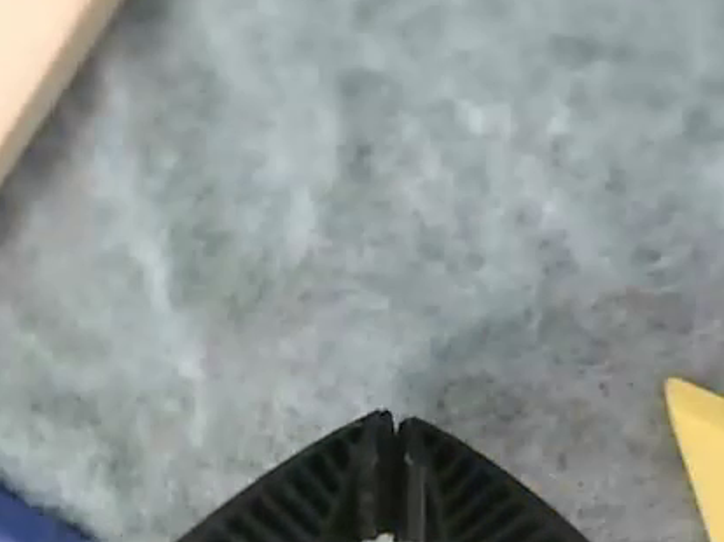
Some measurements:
Judging by eye, the point at x=403, y=236 is 110 mm from the camera.
Of the point at x=422, y=198 and the point at x=0, y=409, the one sitting further away is the point at x=0, y=409.
The point at x=406, y=500 is at a depth of 113 mm.
The estimated depth of the point at x=69, y=282 from the camera is 125 mm.
The 3D distance between the point at x=403, y=236 and the point at x=422, y=198 comes to 7 mm.
Measured from the camera, the point at x=161, y=394 is 133 mm away.
